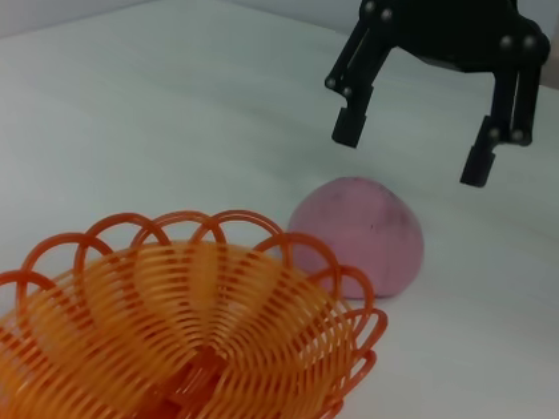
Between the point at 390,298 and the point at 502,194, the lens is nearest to the point at 390,298.
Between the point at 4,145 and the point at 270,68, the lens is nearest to the point at 4,145.
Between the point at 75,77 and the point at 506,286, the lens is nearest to the point at 506,286.
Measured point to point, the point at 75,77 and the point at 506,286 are thirty-two centimetres apart.
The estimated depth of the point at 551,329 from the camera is thirty-eight centimetres.
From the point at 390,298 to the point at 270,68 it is thirty-three centimetres.
